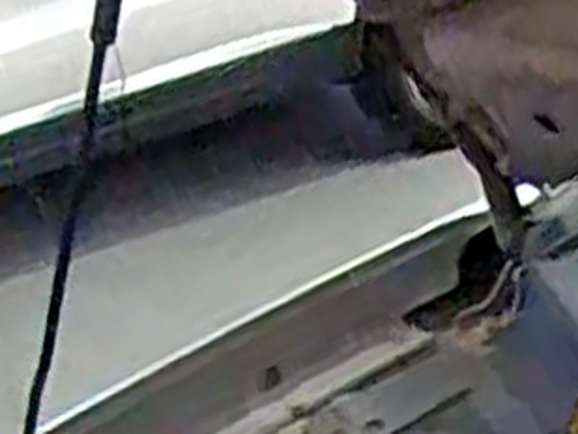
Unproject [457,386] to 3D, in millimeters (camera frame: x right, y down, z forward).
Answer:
(113, 114, 881)

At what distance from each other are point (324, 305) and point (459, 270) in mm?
118

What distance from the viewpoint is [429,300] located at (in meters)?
0.99

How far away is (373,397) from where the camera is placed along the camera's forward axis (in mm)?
875

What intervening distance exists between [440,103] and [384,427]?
0.21 metres

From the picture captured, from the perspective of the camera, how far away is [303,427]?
881mm

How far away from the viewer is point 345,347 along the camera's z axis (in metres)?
0.92

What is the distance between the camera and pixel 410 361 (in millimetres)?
920

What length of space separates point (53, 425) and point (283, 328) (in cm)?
17.8

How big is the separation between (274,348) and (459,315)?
0.17 m

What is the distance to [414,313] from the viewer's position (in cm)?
98.0

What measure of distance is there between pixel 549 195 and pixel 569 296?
0.08m

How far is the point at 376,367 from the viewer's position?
92.3 centimetres

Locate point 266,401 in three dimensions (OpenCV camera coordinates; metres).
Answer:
(-0.016, 0.128, 0.900)

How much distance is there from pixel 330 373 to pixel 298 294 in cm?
6.0

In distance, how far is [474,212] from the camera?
3.160ft

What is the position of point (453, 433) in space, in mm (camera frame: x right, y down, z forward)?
(103, 136, 825)

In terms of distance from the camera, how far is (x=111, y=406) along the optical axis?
84.7 centimetres
